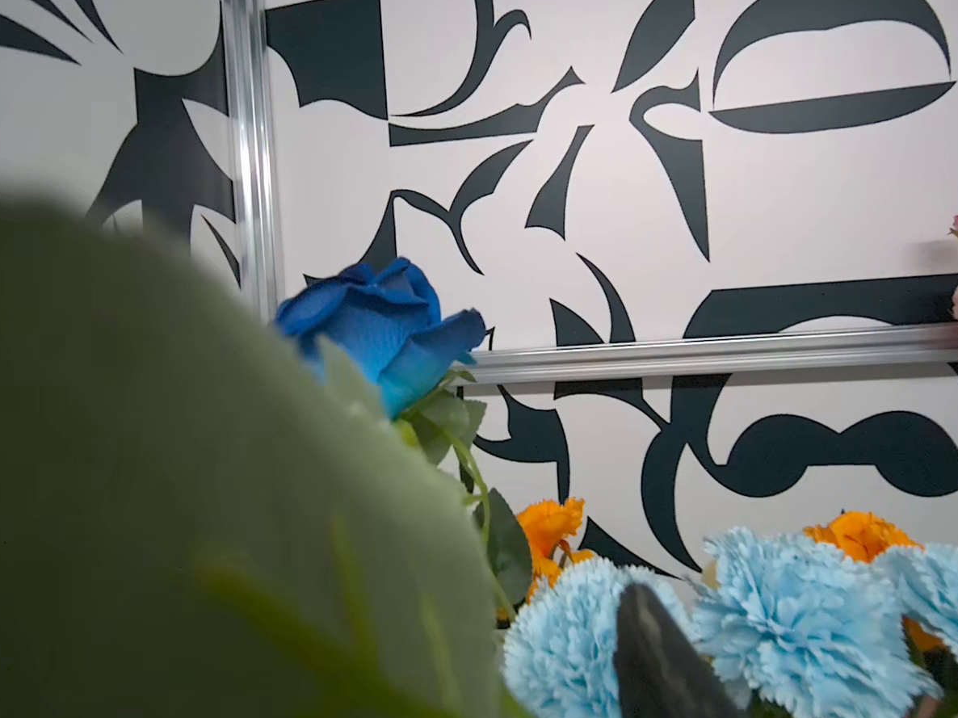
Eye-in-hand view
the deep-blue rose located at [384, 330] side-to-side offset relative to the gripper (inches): left by 1.2
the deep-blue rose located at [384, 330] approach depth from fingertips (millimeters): 73
